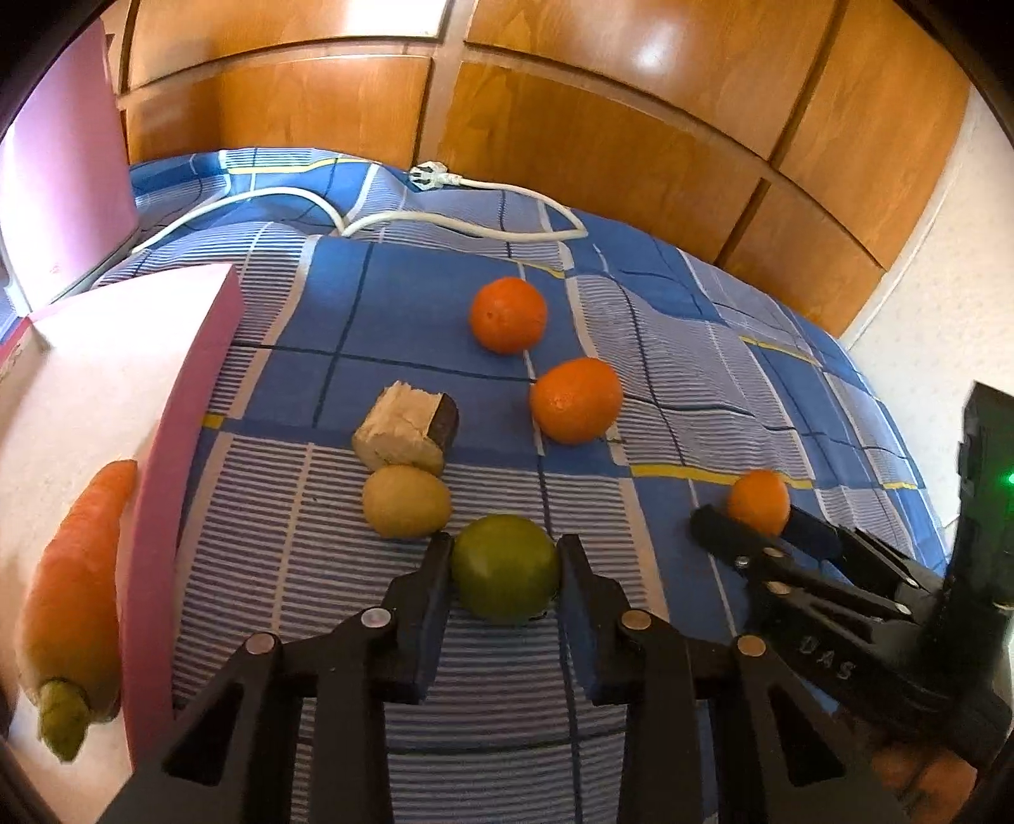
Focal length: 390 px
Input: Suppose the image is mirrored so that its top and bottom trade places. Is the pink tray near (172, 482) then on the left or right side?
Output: left
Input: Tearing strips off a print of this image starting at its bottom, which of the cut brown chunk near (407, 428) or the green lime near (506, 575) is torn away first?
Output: the green lime
